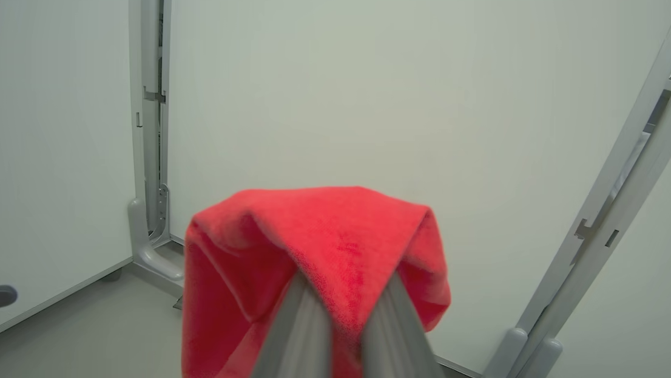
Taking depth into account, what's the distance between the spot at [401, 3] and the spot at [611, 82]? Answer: 0.371m
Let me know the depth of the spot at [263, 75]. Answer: 0.656m
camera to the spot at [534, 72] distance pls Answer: 0.490m
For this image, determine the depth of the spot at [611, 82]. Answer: 0.460m
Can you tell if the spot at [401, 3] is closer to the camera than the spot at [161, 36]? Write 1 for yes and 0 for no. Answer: 1
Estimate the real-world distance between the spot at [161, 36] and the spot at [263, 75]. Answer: 0.288m
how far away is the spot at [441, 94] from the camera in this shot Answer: 0.548m
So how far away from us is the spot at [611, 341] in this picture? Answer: 0.565m
